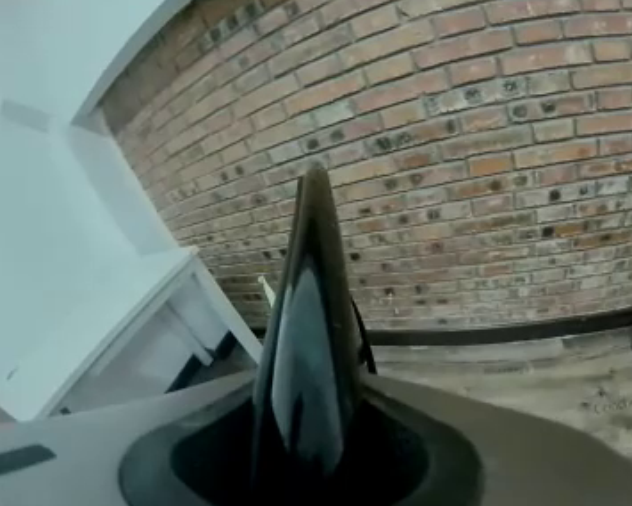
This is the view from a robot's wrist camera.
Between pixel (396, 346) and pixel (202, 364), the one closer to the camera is pixel (396, 346).
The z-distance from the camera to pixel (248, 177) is 836 millimetres.
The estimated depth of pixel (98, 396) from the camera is 899 millimetres.
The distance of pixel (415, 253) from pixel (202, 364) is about 1261 millimetres.
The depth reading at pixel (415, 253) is 805 millimetres.
